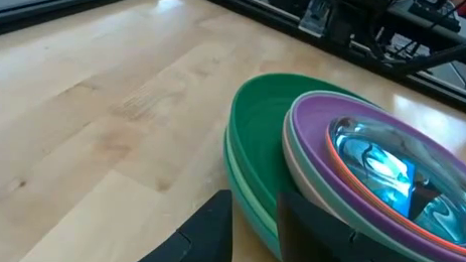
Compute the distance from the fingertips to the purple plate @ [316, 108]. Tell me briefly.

approx 22.7 cm

